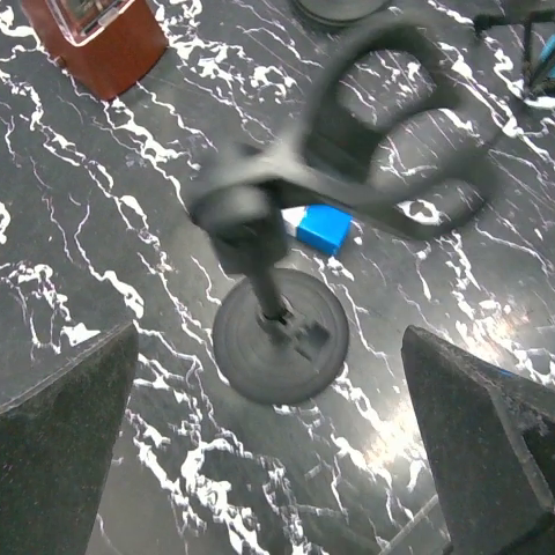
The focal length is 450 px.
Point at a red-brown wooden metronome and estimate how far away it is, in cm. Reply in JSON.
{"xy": [106, 41], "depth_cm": 40.0}
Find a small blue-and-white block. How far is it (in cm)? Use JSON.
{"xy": [320, 226], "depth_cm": 37.9}
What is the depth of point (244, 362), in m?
0.373
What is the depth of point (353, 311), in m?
0.395
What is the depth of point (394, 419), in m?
0.374
